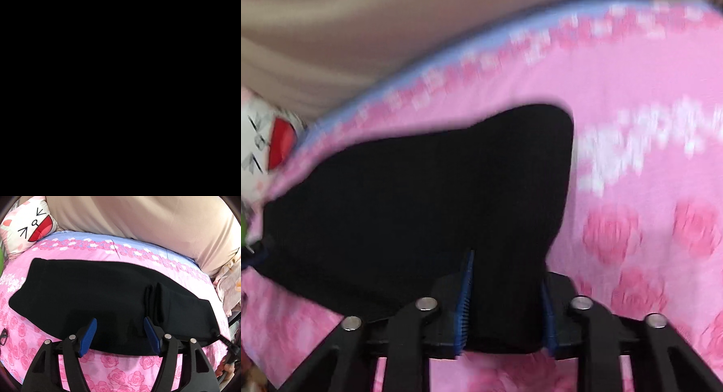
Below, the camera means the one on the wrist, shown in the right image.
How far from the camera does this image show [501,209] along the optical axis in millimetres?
150

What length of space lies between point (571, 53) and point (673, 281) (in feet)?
0.94

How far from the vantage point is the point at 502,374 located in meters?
0.11

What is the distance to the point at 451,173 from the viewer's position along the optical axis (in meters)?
0.20

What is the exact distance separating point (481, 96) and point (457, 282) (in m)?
0.25

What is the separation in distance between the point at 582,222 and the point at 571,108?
11.9 centimetres

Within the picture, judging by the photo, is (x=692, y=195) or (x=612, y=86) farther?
(x=612, y=86)

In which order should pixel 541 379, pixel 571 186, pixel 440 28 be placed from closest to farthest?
pixel 541 379 → pixel 571 186 → pixel 440 28

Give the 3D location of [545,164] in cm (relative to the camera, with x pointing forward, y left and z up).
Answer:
(15.7, -4.1, 2.0)

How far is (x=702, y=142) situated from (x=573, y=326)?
17.0 centimetres

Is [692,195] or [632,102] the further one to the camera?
[632,102]

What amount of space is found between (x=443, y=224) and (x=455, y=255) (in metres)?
0.03

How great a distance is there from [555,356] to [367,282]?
0.16m

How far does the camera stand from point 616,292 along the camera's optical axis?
0.11 meters

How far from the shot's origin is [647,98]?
6.94 inches

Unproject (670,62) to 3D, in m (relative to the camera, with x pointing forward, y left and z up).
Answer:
(0.188, -0.205, 0.150)

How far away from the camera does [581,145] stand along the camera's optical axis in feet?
0.60

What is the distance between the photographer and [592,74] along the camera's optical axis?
22.6cm

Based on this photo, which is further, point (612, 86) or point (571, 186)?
point (612, 86)

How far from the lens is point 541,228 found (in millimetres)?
135

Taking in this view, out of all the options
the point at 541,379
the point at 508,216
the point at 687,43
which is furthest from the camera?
the point at 687,43

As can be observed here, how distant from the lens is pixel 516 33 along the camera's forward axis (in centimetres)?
38.1

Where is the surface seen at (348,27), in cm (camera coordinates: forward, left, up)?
(36.0, 27.4, 32.9)
